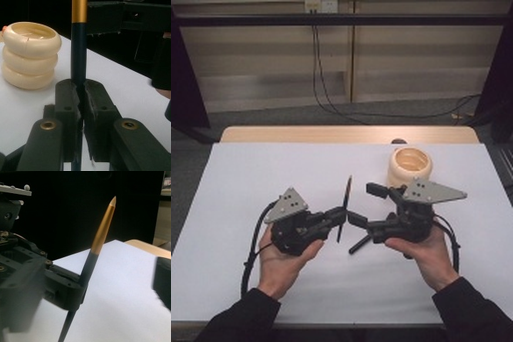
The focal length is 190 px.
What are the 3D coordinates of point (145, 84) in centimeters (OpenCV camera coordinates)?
(14.4, -0.2, 49.2)

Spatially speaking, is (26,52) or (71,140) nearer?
(71,140)

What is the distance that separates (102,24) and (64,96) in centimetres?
9.4

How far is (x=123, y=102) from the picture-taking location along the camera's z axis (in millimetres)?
400

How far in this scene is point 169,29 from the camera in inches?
6.48

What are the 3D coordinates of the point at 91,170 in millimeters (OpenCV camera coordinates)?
(7, 109, 247)

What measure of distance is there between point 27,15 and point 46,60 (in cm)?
108.3

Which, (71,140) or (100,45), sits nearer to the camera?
(71,140)

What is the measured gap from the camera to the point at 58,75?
415 mm

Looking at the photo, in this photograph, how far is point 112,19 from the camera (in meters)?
0.154

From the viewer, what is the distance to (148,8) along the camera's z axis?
154mm

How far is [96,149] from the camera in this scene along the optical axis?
0.243 ft

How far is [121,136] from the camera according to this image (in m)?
0.061

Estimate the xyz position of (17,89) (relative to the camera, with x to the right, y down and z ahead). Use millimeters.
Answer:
(-122, 8, 332)

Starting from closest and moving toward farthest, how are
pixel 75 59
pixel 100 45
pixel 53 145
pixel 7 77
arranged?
pixel 53 145 → pixel 75 59 → pixel 7 77 → pixel 100 45

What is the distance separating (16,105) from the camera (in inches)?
11.82

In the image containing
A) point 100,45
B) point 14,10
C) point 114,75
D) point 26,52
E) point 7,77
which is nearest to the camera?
point 26,52

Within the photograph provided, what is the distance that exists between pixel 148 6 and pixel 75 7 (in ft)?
0.301

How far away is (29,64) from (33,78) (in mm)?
31

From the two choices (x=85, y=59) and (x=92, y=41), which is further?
(x=92, y=41)

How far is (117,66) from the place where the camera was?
539 millimetres

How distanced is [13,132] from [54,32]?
0.192 m

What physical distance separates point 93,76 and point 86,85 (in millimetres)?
366
